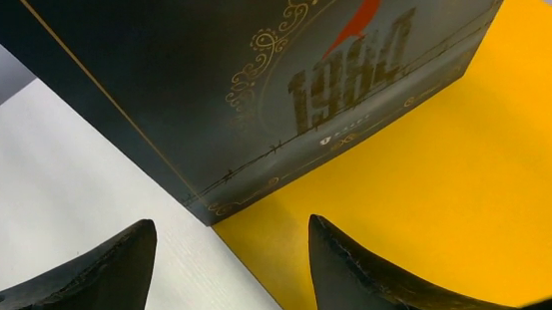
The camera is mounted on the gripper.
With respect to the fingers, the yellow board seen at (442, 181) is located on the right.
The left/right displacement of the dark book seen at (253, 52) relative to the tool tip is 0.7 centimetres to the right.
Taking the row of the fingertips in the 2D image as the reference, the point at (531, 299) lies below it.
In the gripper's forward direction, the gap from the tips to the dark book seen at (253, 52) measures 0.6 centimetres.
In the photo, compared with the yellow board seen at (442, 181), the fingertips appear lower.
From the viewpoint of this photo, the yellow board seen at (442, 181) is 18.3 centimetres away.
